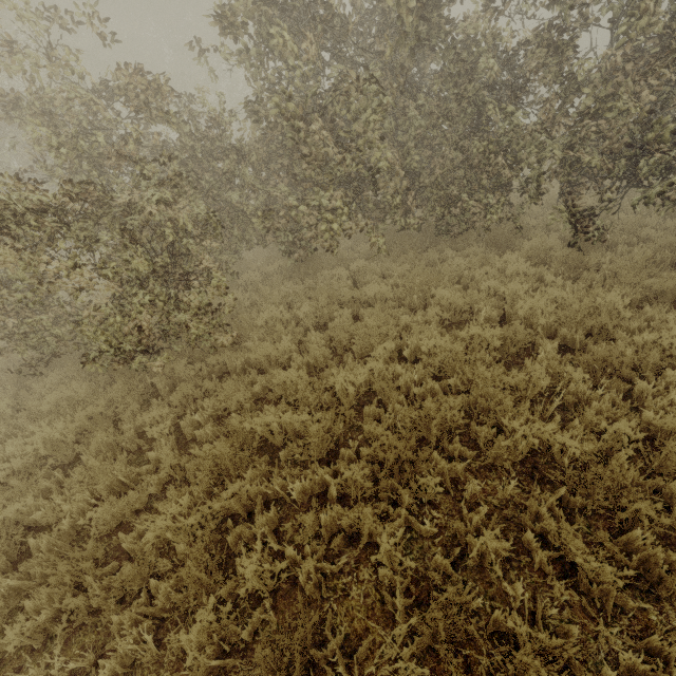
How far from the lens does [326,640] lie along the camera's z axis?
3.09m

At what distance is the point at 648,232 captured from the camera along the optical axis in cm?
761

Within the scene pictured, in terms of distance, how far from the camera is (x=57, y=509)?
436 cm

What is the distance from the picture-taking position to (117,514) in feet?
14.1

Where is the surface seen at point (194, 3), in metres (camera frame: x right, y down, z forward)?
(-9.39, -21.93, 22.17)

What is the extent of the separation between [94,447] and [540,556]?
5.77 metres

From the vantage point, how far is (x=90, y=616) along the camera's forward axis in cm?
348

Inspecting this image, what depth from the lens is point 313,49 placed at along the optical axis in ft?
18.1

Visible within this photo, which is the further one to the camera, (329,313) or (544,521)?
(329,313)

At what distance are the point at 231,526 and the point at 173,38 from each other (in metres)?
31.3

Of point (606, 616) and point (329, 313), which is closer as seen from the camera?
point (606, 616)

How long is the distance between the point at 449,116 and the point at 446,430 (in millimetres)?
6210

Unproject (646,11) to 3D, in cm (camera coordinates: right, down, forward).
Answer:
(438, -464, 480)

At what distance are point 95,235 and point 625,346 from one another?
8355 mm

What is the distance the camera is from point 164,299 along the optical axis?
5.48m

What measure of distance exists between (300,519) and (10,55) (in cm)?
864

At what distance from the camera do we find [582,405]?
4.61 m

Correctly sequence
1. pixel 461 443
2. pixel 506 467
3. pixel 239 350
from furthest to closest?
1. pixel 239 350
2. pixel 461 443
3. pixel 506 467

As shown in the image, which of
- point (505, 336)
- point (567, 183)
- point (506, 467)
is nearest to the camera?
point (506, 467)

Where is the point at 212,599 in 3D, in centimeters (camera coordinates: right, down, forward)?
(-115, 240, 310)

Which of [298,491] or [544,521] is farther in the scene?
[298,491]

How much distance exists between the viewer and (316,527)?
3.70 m

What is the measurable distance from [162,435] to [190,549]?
1987mm
